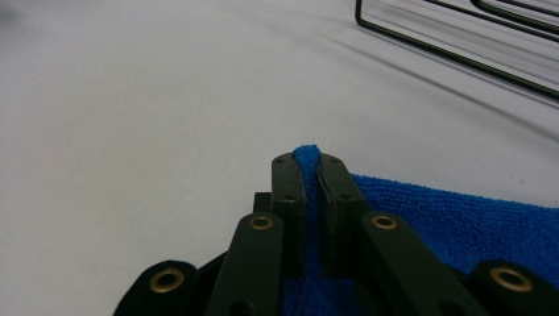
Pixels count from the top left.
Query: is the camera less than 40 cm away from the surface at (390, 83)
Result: Yes.
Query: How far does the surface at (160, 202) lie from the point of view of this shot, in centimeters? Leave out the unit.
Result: 16.1
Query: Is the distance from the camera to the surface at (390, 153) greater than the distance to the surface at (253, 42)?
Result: No.
